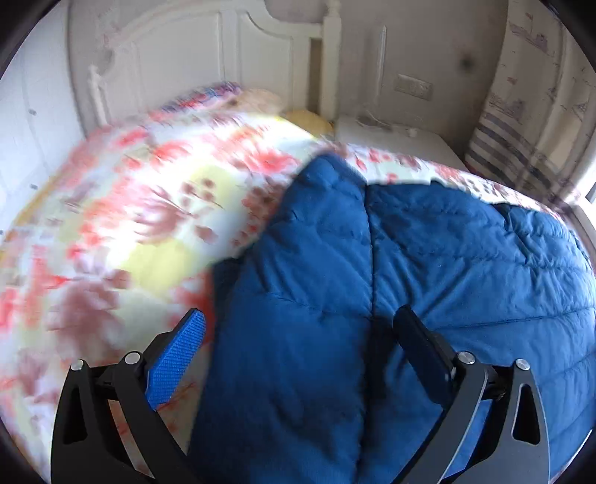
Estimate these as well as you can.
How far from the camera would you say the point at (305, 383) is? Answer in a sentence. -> The point at (305, 383) appears at a camera distance of 9 cm.
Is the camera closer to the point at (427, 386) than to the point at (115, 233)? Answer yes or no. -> Yes
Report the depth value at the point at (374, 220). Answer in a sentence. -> The point at (374, 220) sits 15 cm from the camera.
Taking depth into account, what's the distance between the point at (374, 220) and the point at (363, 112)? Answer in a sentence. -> Taking depth into account, the point at (374, 220) and the point at (363, 112) are 95 cm apart.
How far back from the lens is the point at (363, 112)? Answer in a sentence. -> The camera sees the point at (363, 112) at a depth of 88 cm.
